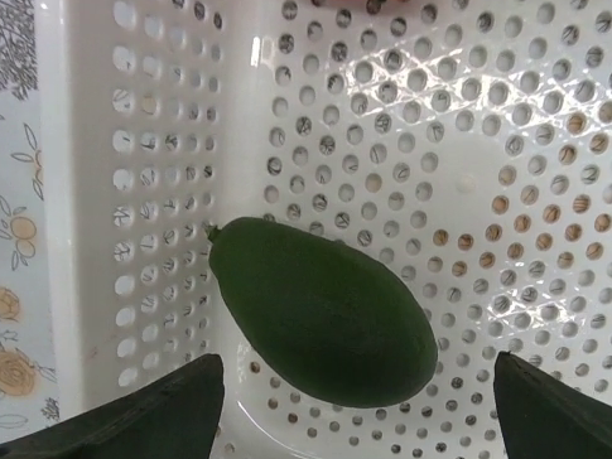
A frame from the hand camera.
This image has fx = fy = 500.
- if the hand moves 20 cm straight ahead, does it still fall short of the white basket at (545, 156)
- no
- Side of the white basket at (545, 156) with respect to the end effector: left or right?
- right
